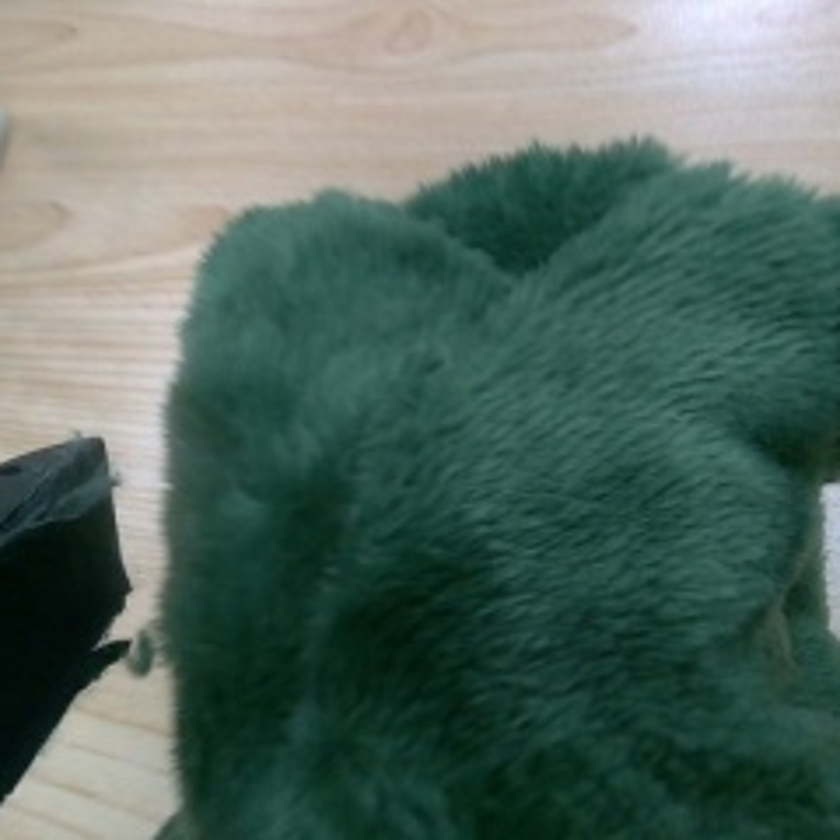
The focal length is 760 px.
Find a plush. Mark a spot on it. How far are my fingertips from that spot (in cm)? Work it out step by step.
Where the fingertips would meet: pixel (489, 463), depth: about 11.2 cm
Plush: pixel (540, 376), depth: about 7.8 cm
Forward = object depth - fingertip depth = 7.8 - 11.2 = -3.4 cm
Right of the fingertips: about 0.3 cm
Down from the fingertips: about -1.1 cm
Straight-line distance = sqrt(forward^2 + right^2 + down^2) = sqrt((-3.4)^2 + 0.3^2 + (-1.1)^2) = 3.6 cm
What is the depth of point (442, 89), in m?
0.195
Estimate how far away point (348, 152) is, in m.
0.195
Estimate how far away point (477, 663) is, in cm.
6.9
